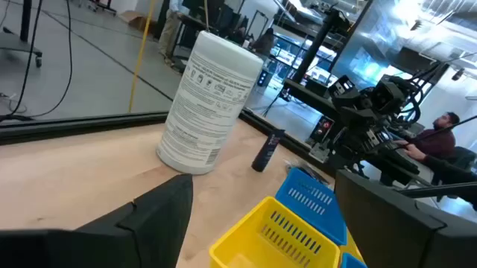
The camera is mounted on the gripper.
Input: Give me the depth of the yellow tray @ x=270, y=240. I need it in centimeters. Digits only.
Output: 33.5
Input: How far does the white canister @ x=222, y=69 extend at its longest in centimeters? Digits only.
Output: 21.0
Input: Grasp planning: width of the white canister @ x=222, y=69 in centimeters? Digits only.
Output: 9.9
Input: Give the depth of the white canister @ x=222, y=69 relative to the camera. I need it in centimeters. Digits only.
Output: 32.9
